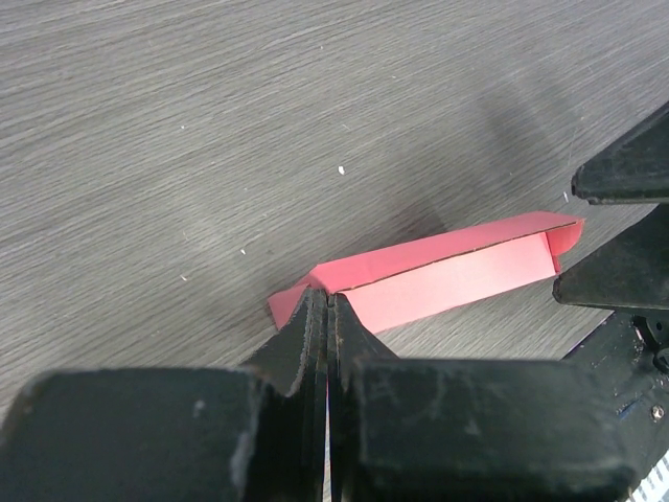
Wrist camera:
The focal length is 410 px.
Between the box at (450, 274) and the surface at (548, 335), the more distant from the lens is the surface at (548, 335).
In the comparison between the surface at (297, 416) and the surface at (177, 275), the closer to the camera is the surface at (297, 416).
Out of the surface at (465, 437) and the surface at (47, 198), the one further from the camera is the surface at (47, 198).
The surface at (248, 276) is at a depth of 9 inches.
